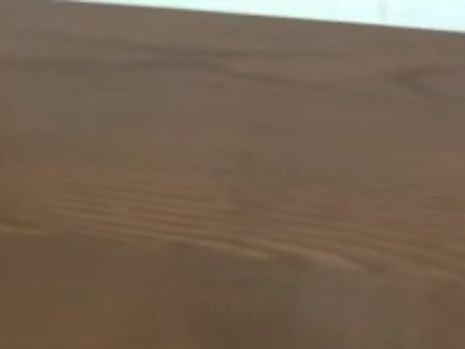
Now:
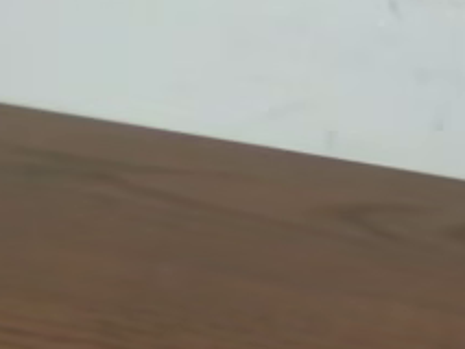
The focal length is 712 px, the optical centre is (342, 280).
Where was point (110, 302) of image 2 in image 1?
[233, 169]
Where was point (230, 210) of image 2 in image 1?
[308, 85]
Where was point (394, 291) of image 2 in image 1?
[440, 143]
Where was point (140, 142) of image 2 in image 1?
[227, 29]
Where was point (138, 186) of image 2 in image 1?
[233, 70]
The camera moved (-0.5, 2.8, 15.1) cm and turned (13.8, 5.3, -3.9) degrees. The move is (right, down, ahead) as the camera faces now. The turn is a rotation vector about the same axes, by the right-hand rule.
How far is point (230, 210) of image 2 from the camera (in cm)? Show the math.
In image 1: (308, 85)
Lens distortion: small
With the camera's turn undone = (308, 85) rotated by (-13.8, -5.3, 3.9) degrees = (251, 256)
Disparity in y = 256 - 210 = 46 px
Pixels from centre = 256 - 280 = -24 px
Depth = (focal length * move down - pixels from centre * move ahead) / disparity = (712 * 2.8 - (-24) * 15.1) / 46 = (1993.6 - (-362.4)) / 46 = 2356 / 46 = 51.2 cm
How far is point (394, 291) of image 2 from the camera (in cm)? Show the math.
In image 1: (440, 143)
Lens distortion: small
With the camera's turn undone = (440, 143) rotated by (-13.8, -5.3, 3.9) degrees = (375, 321)
Disparity in y = 321 - 291 = 30 px
Pixels from centre = 321 - 280 = 41 px
Depth = (focal length * move down - pixels from centre * move ahead) / disparity = (712 * 2.8 - 41 * 15.1) / 30 = (1993.6 - 619.1) / 30 = 1374.5 / 30 = 45.8 cm
